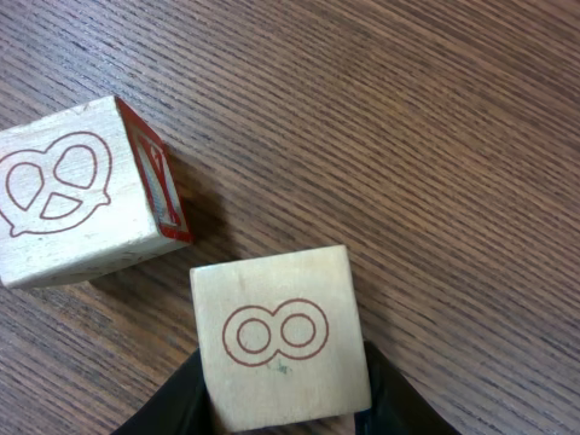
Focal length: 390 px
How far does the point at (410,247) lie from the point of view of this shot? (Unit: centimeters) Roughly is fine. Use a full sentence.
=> In this image, the depth of the point at (410,247) is roughly 10 cm.
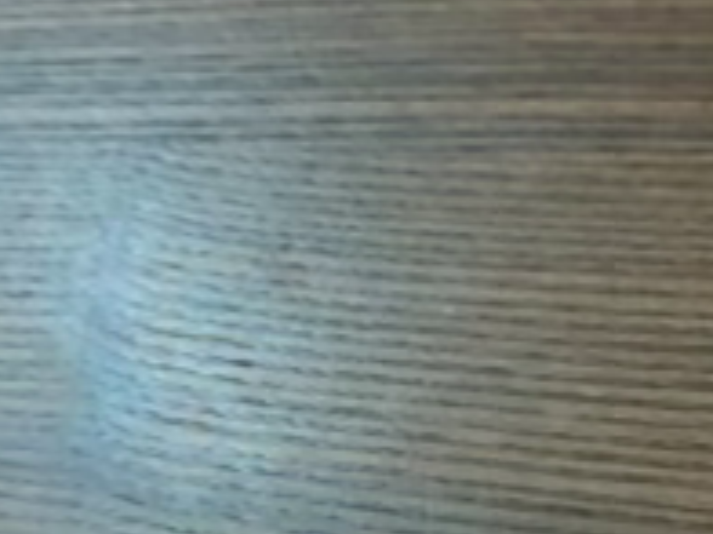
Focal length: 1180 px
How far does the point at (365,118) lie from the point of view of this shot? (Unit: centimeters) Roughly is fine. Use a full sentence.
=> In this image, the depth of the point at (365,118) is roughly 16 cm.
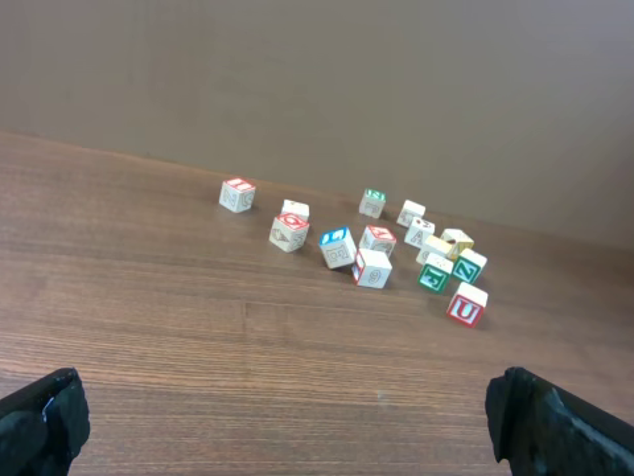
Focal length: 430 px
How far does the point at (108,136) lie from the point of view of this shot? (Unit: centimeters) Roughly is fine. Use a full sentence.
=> In this image, the depth of the point at (108,136) is roughly 55 cm.
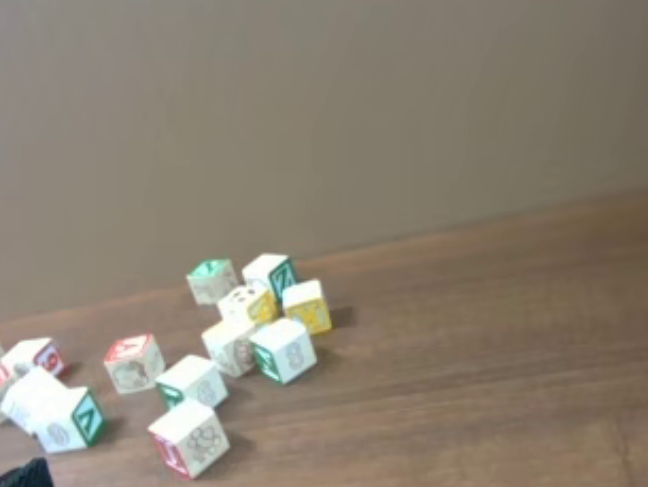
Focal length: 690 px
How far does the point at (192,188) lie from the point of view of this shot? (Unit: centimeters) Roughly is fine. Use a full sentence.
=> In this image, the depth of the point at (192,188) is roughly 64 cm.
